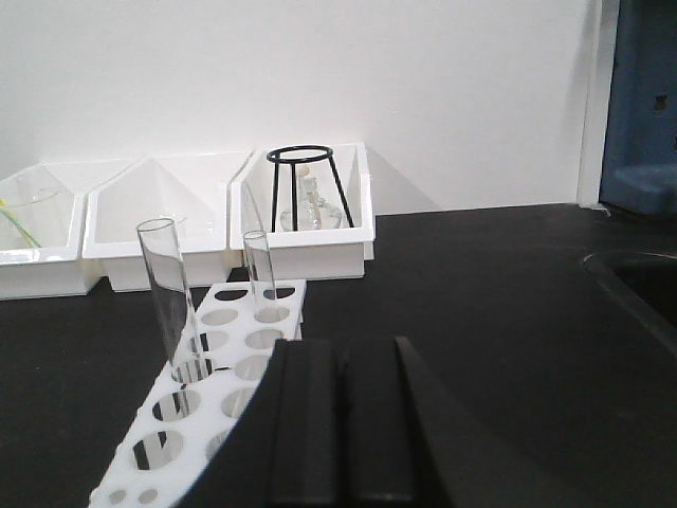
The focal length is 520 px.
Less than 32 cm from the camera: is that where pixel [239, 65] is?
no
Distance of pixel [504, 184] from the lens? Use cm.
77.5
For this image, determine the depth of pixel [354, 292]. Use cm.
56.5
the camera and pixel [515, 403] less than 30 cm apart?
no
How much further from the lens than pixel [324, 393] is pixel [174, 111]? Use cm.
65.0
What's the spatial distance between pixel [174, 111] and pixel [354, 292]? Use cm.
38.4
